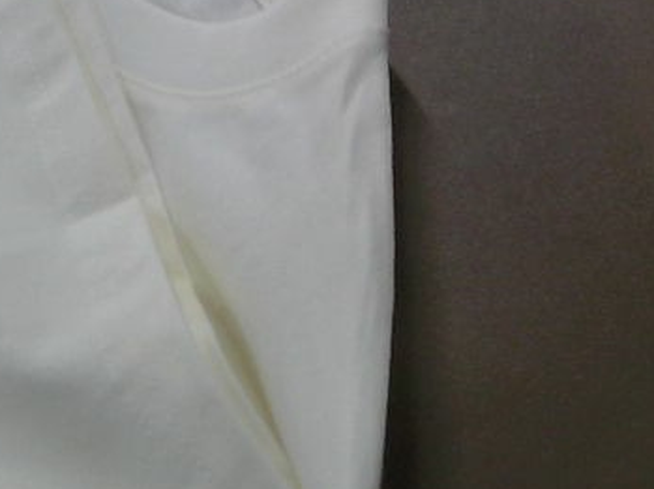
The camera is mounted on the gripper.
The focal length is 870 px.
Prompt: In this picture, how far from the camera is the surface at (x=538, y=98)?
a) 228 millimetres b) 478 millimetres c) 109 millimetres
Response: a

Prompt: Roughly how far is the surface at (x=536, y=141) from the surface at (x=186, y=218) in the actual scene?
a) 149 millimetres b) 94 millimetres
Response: b

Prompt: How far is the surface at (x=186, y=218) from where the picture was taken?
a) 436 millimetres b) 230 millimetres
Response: b

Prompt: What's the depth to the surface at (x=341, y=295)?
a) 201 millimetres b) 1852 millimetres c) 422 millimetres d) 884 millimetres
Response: a

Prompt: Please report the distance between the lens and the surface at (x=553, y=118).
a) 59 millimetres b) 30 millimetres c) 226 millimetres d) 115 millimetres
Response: c

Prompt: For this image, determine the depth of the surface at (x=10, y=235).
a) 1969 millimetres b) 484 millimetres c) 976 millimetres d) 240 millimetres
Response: d

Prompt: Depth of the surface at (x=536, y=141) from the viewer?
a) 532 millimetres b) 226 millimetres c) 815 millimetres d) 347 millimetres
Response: b

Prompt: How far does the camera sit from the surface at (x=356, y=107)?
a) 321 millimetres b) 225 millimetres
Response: b

